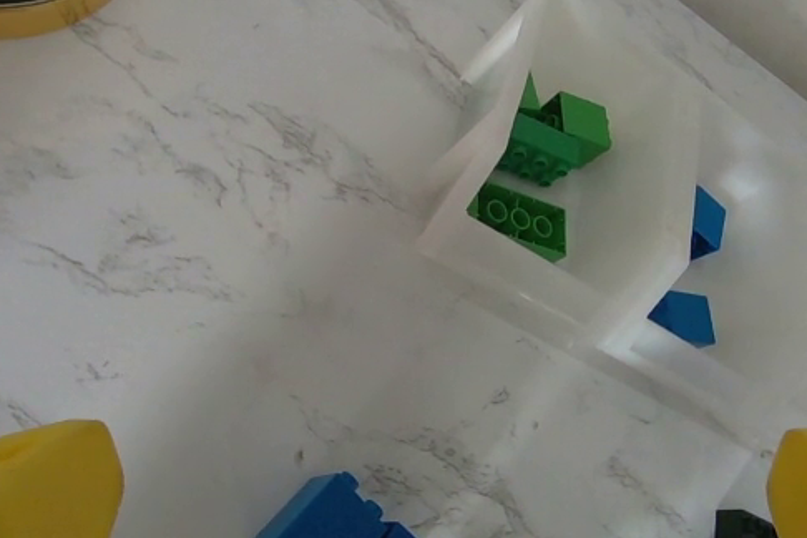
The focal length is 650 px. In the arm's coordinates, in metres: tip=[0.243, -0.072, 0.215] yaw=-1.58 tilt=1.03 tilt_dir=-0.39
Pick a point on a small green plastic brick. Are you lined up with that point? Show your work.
Small green plastic brick: pixel (542, 155)
Spot straight below the gripper: (173, 504)
Gap right in the image ≈ 0.171 m
Gap up in the image ≈ 0.202 m
Image right, in the arm's axes = (cos(yaw), sin(yaw)) = (cos(-1.58), sin(-1.58)) = (-0.009, -1.000)
Image up, in the arm's axes = (-sin(yaw), cos(yaw)) = (1.000, -0.009)
Move = gap right · image right + gap up · image up = 0.171 · (-0.009, -1.000) + 0.202 · (1.000, -0.009) = (0.200, -0.173) m
New position = tip + move = (0.243, -0.072) + (0.200, -0.173) = (0.443, -0.245) m
Length of the move = √(0.200² + (-0.173)²) = 0.264 m
Lined up (within 0.02 m)? 0.264 ≥ 0.02, so no
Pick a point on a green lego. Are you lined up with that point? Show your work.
Green lego: pixel (582, 118)
Spot straight below the gripper: (173, 504)
Gap right in the image ≈ 0.202 m
Gap up in the image ≈ 0.237 m
Image right, in the arm's axes = (cos(yaw), sin(yaw)) = (cos(-1.58), sin(-1.58)) = (-0.009, -1.000)
Image up, in the arm's axes = (-sin(yaw), cos(yaw)) = (1.000, -0.009)
Move = gap right · image right + gap up · image up = 0.202 · (-0.009, -1.000) + 0.237 · (1.000, -0.009) = (0.235, -0.204) m
New position = tip + move = (0.243, -0.072) + (0.235, -0.204) = (0.478, -0.276) m
Length of the move = √(0.235² + (-0.204)²) = 0.311 m
Lined up (within 0.02 m)? 0.311 ≥ 0.02, so no
